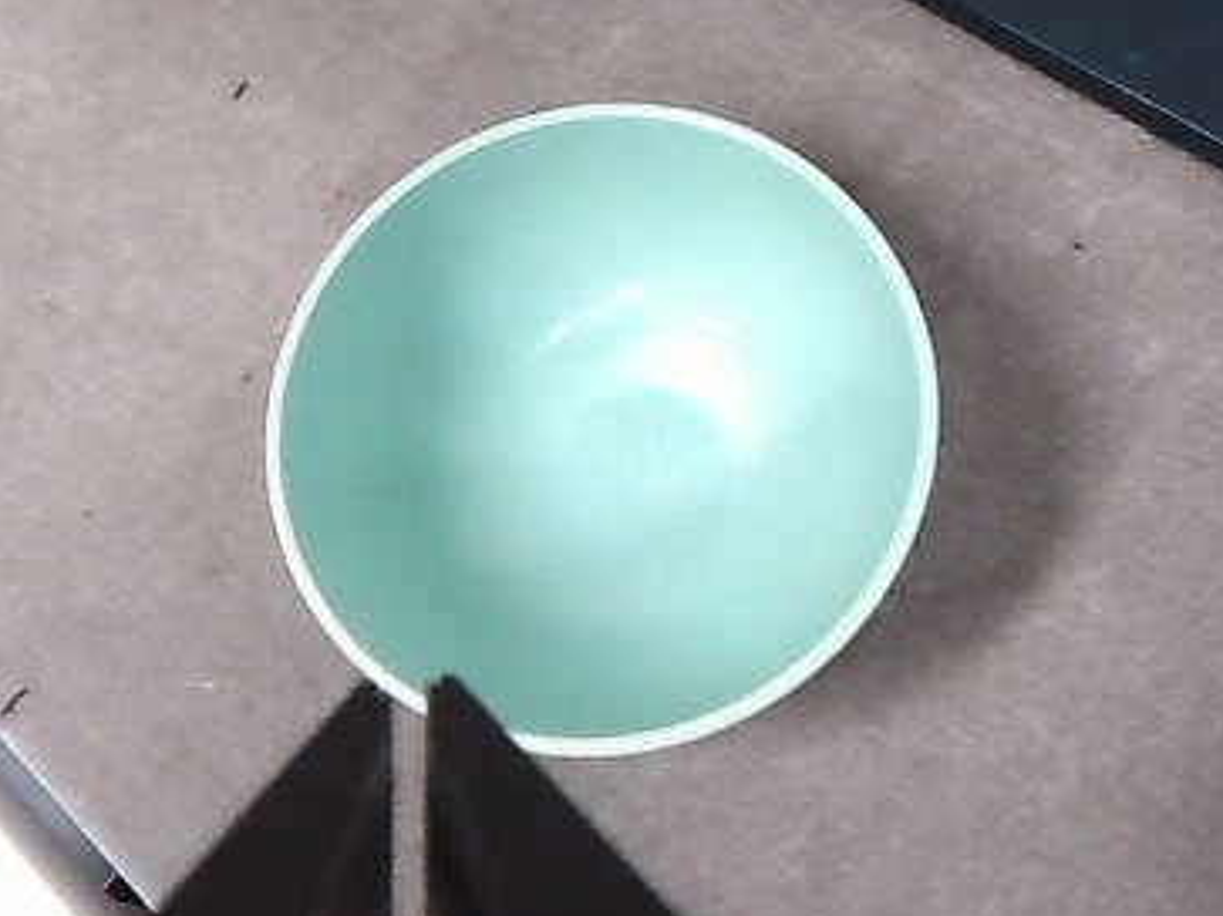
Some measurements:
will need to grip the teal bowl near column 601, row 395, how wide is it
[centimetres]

12.8 centimetres.

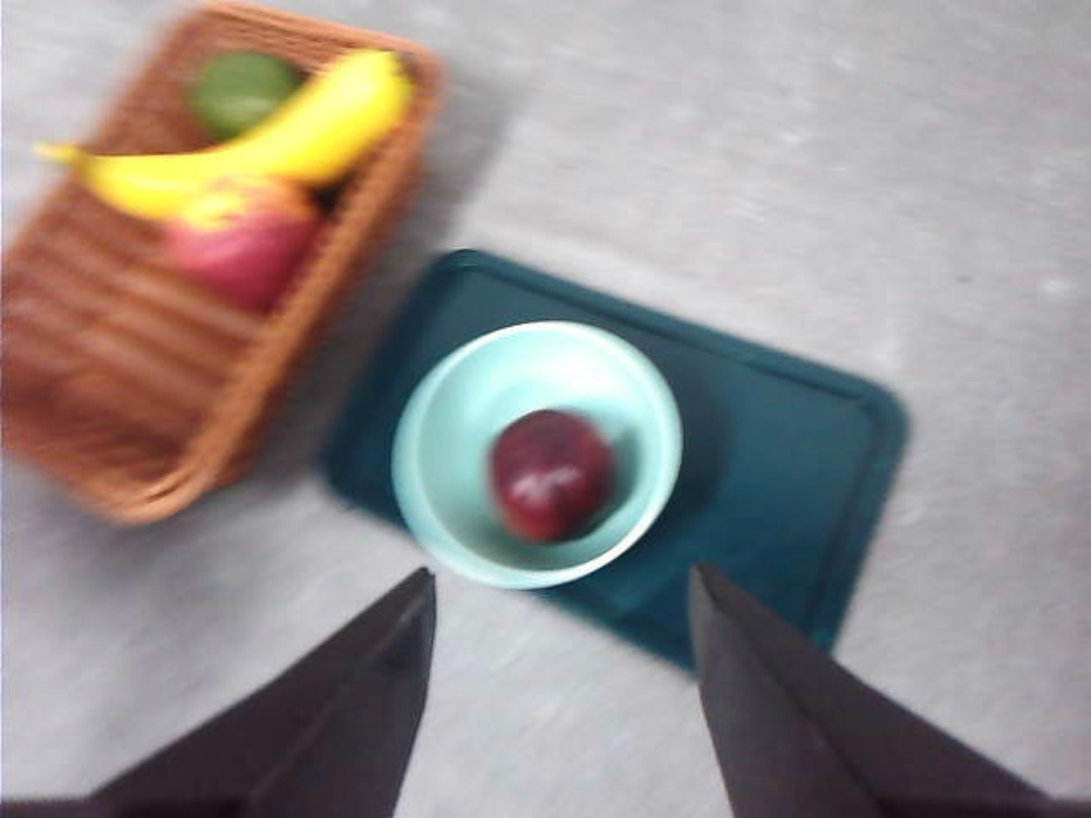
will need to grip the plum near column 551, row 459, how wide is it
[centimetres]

5.3 centimetres.

